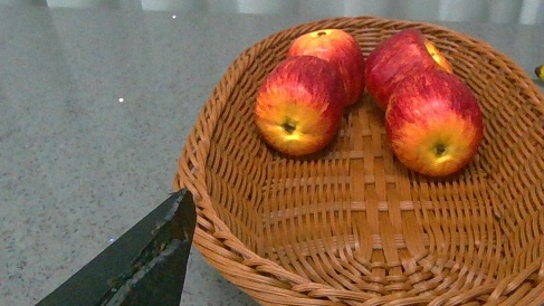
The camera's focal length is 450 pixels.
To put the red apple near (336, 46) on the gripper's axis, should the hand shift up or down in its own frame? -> Down.
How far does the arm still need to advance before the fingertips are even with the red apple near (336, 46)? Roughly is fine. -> About 26 cm.
